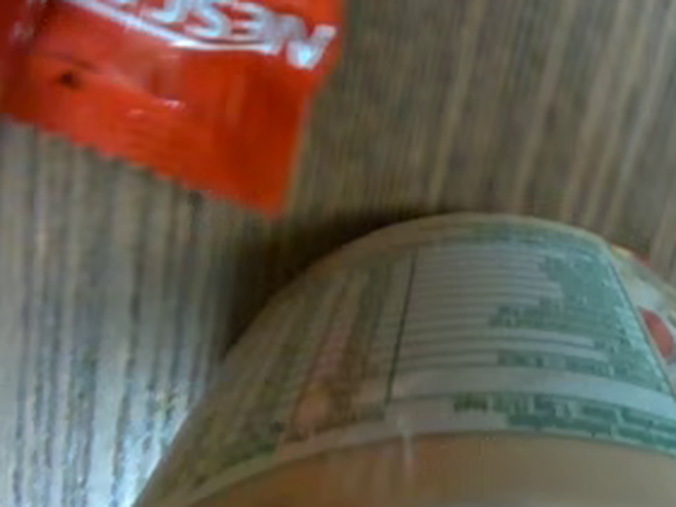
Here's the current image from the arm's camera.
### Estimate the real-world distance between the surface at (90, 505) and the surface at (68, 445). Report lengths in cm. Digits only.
1.0

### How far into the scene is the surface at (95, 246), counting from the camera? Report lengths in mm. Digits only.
102

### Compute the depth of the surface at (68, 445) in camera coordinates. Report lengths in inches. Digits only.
4.4

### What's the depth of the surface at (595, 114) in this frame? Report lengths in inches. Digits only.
3.6

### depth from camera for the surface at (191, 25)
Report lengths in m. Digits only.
0.080

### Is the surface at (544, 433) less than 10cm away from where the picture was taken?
Yes

